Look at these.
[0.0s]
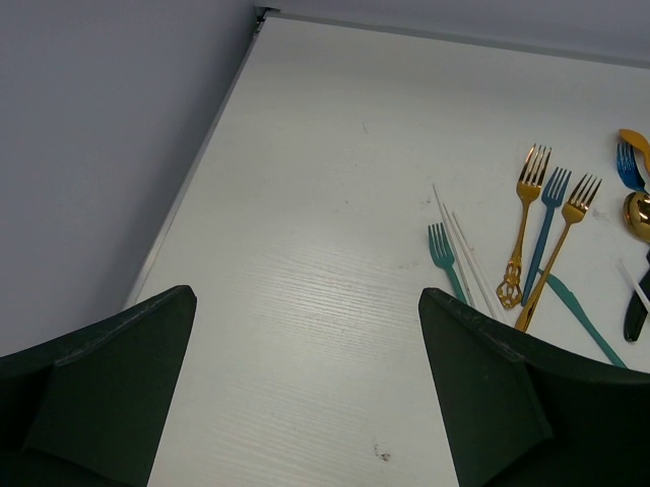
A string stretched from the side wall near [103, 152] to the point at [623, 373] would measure 44.4 centimeters.
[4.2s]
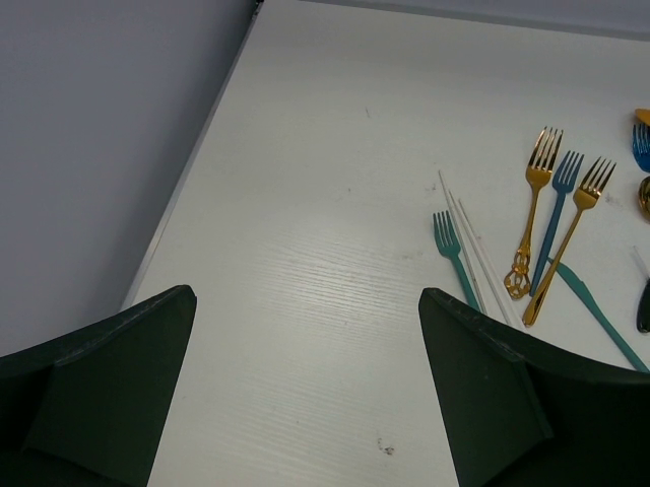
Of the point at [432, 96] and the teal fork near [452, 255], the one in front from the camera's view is the teal fork near [452, 255].
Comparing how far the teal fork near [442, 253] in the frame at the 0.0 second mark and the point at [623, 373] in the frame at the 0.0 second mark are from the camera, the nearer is the point at [623, 373] in the frame at the 0.0 second mark.
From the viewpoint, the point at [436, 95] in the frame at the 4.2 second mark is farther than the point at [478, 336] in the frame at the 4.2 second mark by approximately 40.3 centimeters.
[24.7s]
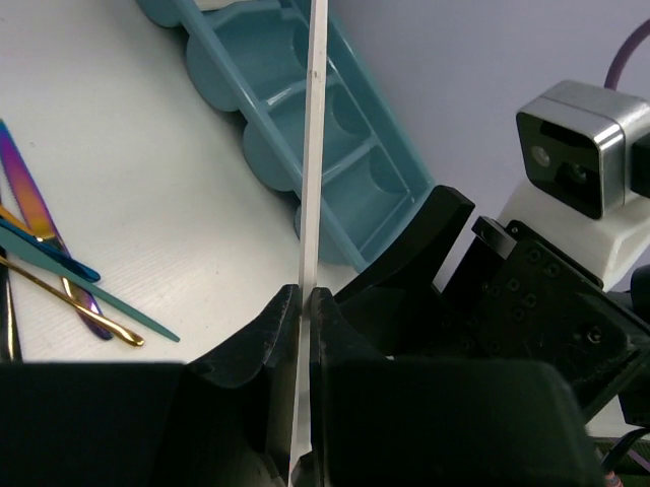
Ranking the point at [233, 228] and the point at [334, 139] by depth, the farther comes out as the point at [334, 139].
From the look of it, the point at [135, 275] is 38.7 centimeters from the camera.
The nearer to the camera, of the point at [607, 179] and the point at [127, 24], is the point at [607, 179].
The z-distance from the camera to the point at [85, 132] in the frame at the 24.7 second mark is 39.7 centimeters.
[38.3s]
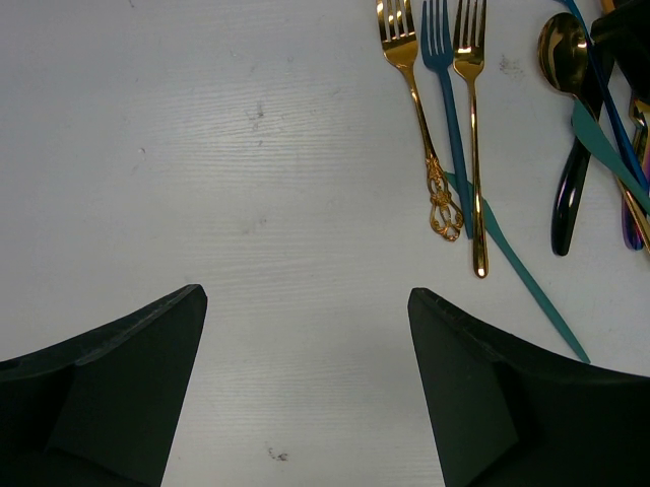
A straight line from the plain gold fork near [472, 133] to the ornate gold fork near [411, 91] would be 5.6 centimeters long.
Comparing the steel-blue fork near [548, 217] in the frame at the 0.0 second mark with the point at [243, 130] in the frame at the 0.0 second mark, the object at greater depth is the point at [243, 130] in the frame at the 0.0 second mark.
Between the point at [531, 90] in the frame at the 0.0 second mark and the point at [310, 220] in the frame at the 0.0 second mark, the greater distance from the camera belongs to the point at [531, 90] in the frame at the 0.0 second mark.
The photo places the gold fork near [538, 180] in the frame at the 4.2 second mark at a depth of 44.0 centimeters.
